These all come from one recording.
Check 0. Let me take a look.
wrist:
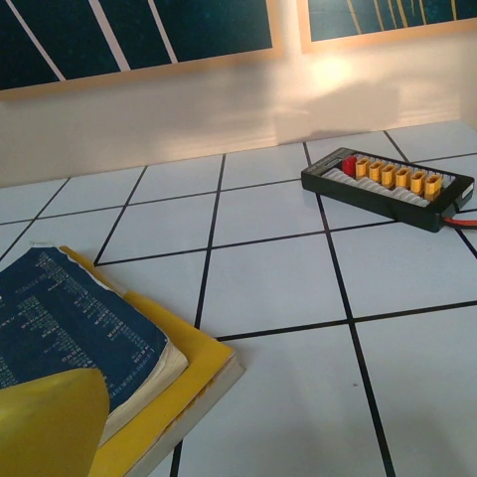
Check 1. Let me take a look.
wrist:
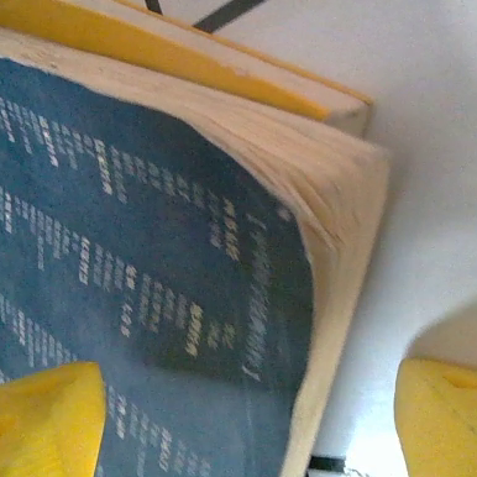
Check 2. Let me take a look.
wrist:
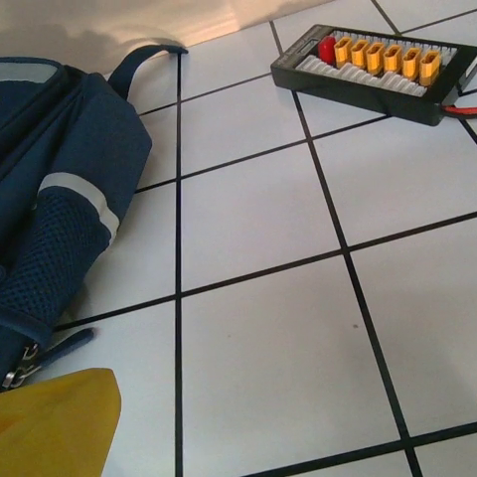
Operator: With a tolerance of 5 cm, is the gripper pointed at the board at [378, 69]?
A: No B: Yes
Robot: A
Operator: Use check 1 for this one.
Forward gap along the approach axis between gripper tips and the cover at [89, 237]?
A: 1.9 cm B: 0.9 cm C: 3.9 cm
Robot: A
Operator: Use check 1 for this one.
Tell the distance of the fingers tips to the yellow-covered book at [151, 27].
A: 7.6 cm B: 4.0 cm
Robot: A
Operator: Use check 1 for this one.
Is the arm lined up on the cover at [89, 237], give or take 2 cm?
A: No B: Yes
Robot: A
